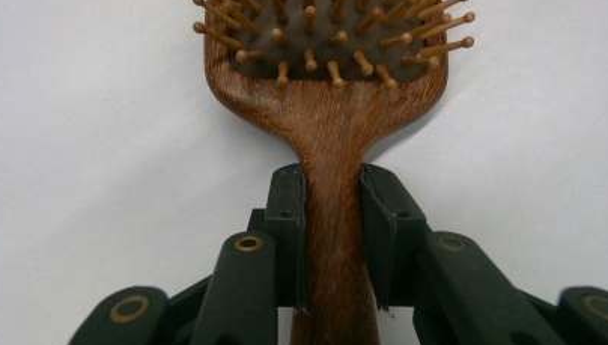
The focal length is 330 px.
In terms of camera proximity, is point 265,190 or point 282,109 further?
point 265,190

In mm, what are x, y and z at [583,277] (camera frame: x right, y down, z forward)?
(87, 33, 103)

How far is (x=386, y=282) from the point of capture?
7.2 cm

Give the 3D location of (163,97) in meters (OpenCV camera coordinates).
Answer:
(-0.056, -0.030, 0.129)

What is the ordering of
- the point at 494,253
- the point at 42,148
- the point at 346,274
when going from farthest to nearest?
the point at 42,148 → the point at 494,253 → the point at 346,274

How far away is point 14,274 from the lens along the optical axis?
4.61 inches

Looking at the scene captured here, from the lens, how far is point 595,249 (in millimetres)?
105

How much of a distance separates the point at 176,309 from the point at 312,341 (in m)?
0.037

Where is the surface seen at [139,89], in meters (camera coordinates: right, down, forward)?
(-0.067, -0.033, 0.131)

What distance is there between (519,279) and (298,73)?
9.4 centimetres

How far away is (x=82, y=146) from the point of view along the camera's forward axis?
0.127 metres

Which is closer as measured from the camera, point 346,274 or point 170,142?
point 346,274

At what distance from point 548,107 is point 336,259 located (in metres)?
0.096

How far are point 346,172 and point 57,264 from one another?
0.111 metres

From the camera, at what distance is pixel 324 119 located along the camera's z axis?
88 millimetres

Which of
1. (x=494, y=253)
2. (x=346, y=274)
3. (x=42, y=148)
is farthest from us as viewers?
(x=42, y=148)

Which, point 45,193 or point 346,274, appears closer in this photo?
point 346,274

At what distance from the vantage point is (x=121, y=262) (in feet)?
0.377

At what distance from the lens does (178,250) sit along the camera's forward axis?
0.375ft

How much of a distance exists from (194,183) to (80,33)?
88mm

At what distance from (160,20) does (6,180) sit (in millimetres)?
89

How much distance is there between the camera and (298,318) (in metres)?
0.084

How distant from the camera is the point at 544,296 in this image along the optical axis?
4.04 inches
